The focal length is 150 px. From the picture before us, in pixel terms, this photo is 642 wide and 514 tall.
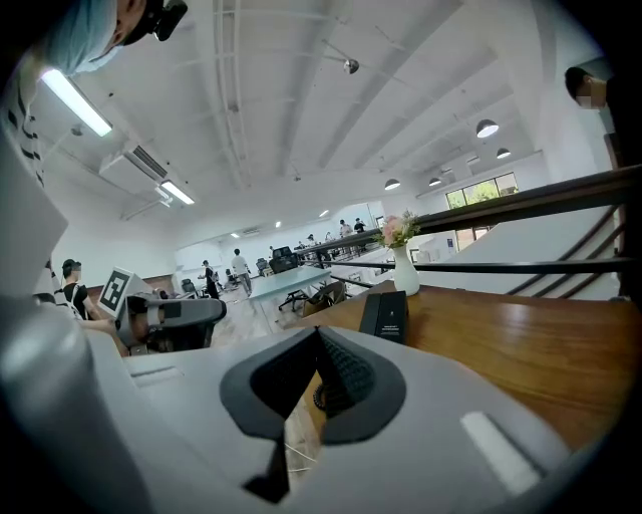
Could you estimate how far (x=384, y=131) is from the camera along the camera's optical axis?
3.618 m

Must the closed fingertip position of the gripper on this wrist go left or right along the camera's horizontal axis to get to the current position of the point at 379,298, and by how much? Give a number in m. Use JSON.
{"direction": "right", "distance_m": 0.225}

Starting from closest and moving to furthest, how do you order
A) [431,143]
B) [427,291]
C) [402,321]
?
[402,321] < [427,291] < [431,143]

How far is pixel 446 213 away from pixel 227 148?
428.9 centimetres

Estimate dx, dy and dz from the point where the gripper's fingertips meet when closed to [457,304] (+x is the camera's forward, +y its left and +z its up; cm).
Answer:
(34.4, -54.2, -13.8)

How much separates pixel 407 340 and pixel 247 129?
14.100 ft

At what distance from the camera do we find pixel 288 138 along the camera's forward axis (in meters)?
3.409

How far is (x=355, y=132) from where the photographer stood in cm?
360.2

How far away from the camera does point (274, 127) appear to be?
9.619 ft

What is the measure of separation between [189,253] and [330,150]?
21.179ft

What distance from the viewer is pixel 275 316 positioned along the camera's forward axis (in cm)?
317.4

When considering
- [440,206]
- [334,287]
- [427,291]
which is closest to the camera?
[427,291]

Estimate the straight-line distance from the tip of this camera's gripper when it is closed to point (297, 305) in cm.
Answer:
361.2

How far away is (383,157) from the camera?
484.6 cm

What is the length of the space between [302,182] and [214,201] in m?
3.266

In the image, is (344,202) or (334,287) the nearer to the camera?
(334,287)

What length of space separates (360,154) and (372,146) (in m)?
0.502

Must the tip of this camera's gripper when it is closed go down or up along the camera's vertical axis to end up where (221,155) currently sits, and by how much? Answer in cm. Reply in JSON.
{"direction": "up", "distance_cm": 267.2}

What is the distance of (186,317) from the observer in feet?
0.435

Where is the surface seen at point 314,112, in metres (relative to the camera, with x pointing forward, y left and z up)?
(2.768, 0.105, 3.296)

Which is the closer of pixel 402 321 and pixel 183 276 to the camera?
pixel 402 321

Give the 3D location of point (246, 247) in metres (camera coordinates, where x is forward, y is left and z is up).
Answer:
(5.650, 2.858, 0.300)

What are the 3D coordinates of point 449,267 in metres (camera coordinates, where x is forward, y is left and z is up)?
(0.628, -0.660, -0.063)

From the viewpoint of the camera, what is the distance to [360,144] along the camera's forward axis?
413.4cm

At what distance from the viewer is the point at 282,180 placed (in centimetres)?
505.7

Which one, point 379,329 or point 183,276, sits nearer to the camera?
point 379,329

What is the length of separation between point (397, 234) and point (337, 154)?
5083mm
